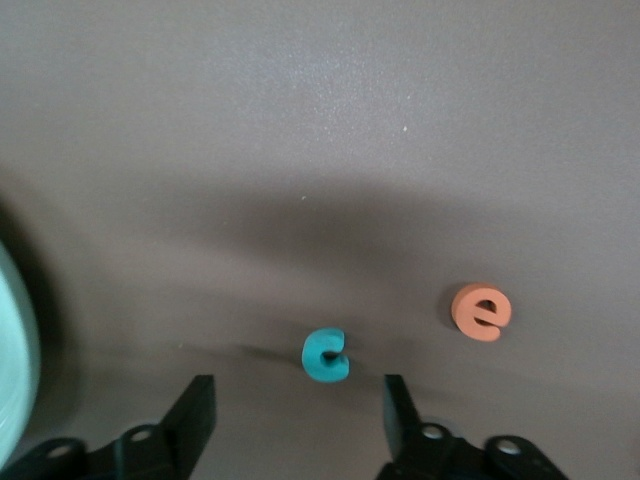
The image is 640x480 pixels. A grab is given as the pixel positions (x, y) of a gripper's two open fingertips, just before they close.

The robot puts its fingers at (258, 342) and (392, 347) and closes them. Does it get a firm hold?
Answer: Yes

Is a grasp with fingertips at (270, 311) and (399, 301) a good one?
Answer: No

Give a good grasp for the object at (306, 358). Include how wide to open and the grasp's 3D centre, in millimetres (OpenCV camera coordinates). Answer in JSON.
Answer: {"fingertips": [[310, 408], [339, 293]], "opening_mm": 64, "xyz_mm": [1, 53, 190]}

